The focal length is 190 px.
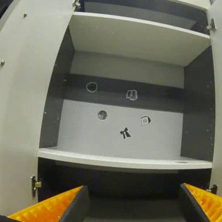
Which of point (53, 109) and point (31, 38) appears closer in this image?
point (31, 38)

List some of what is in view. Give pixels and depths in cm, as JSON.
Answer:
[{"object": "open cabinet", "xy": [136, 68], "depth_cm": 72.8}]

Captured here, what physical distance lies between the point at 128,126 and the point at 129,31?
15.26 inches

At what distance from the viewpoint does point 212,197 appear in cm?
10.7

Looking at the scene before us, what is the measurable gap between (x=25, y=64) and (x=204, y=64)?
21.99 inches

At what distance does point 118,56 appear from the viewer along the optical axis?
726 millimetres

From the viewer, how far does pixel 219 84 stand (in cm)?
45.6

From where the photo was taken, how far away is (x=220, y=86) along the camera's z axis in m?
0.452

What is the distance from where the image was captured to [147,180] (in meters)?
0.671

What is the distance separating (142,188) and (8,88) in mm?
631

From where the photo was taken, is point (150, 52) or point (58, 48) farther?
point (150, 52)

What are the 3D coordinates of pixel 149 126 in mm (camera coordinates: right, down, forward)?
(146, 70, 708)

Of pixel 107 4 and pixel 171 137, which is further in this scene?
pixel 171 137

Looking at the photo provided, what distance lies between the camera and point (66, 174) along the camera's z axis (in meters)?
0.642

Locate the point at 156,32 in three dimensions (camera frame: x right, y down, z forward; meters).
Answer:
(0.138, -0.283, 0.535)

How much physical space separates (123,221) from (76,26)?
682 mm

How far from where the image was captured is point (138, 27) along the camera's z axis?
518 millimetres

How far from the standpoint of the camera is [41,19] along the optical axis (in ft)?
0.948
